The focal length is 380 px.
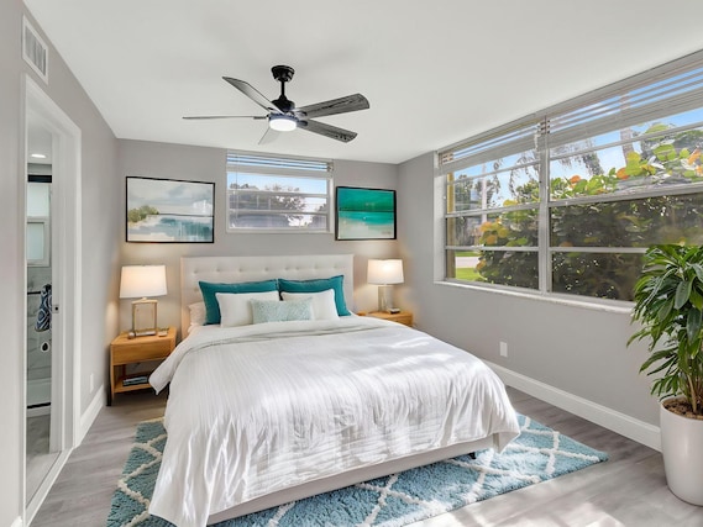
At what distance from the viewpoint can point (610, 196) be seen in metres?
2.92

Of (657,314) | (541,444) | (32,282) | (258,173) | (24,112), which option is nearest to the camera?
(24,112)

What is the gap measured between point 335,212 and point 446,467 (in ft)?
10.7

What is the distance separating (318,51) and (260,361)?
1943 mm

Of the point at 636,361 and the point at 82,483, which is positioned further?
the point at 636,361

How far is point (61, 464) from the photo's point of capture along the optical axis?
2390 millimetres

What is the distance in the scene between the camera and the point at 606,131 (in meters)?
2.93

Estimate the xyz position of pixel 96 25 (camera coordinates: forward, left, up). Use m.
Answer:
(1.98, 1.32, 1.24)

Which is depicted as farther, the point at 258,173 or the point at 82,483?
the point at 258,173

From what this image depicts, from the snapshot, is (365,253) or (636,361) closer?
(636,361)

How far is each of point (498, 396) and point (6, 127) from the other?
2.89 meters

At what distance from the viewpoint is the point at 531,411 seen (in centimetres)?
316

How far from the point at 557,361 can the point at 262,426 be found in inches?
101

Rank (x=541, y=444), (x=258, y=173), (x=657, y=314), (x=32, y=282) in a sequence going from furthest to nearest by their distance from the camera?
(x=258, y=173) → (x=32, y=282) → (x=541, y=444) → (x=657, y=314)

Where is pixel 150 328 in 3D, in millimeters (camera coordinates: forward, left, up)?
(3871, 2039, -663)

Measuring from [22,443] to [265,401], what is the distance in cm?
113

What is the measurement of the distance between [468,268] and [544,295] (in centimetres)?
101

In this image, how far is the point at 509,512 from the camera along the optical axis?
6.52 ft

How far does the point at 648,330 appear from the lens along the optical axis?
249 cm

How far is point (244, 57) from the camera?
7.62ft

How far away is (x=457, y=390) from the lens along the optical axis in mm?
2302

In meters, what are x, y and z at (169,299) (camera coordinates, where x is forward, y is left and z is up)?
(4.09, 1.94, -0.38)

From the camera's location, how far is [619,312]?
275 cm
